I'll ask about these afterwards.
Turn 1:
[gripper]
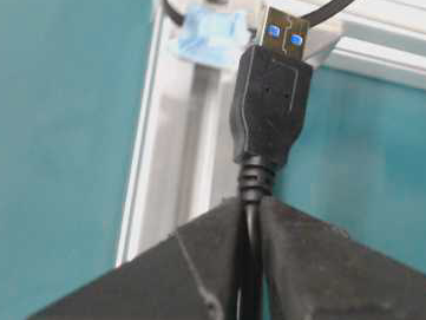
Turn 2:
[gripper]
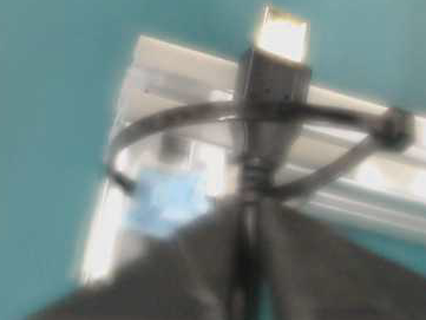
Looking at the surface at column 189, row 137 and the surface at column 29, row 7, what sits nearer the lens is the surface at column 189, row 137.
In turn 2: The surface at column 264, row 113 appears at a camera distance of 6.5 inches.
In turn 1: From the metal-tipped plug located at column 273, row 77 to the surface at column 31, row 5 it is 4.3 inches.
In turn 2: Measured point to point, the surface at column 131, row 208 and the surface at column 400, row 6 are 5.9 inches apart.
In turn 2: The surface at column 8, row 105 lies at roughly 8.7 inches from the camera.
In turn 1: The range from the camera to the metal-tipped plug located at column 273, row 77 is 6.5 inches.
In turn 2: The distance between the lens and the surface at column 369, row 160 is 8.4 inches.
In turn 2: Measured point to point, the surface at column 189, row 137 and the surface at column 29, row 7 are 2.9 inches apart.
